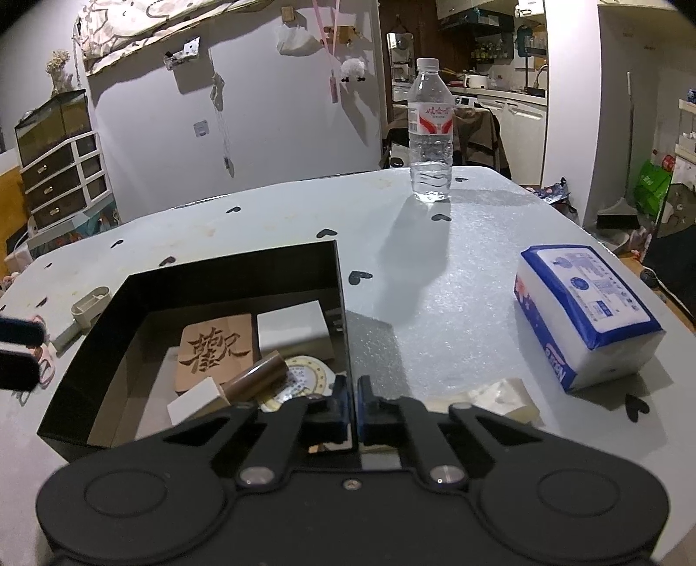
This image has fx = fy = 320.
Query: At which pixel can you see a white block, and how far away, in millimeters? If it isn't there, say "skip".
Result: [198, 399], 177 millimetres
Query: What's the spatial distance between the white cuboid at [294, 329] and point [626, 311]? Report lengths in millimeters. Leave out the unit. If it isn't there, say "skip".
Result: 246
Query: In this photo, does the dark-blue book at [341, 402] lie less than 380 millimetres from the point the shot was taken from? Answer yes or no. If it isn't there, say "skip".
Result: skip
